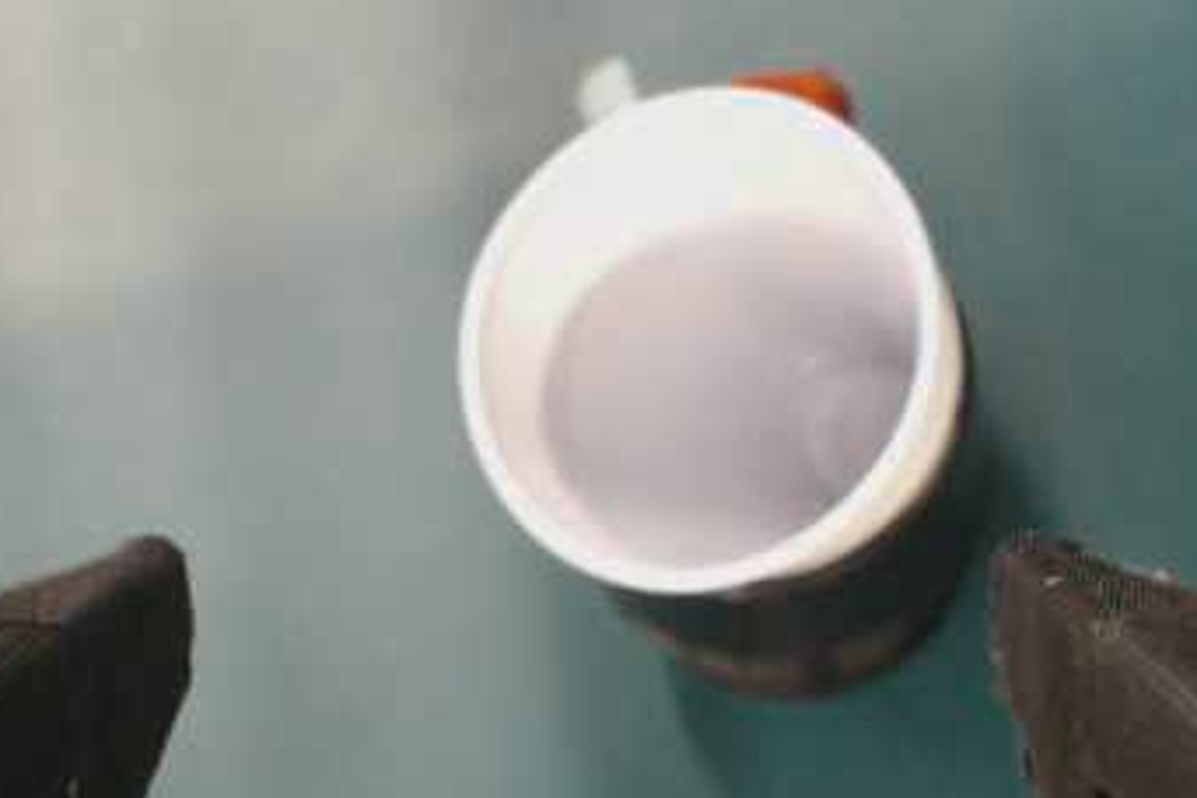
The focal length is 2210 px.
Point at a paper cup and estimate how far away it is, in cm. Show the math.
Position in the image: (715, 341)
Endpoints: (665, 92), (764, 689)
Size in pixels = sqrt((764 - 665)^2 + (689 - 92)^2) = 605 px
Real size ≈ 9.9 cm
Distance = focal length * real size / size in pixels = 2210 * 9.9 / 605 = 36.2 cm
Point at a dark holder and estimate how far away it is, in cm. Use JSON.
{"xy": [848, 621], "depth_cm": 34.4}
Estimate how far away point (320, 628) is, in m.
0.423
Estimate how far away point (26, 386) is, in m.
0.454
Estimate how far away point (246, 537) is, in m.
0.432
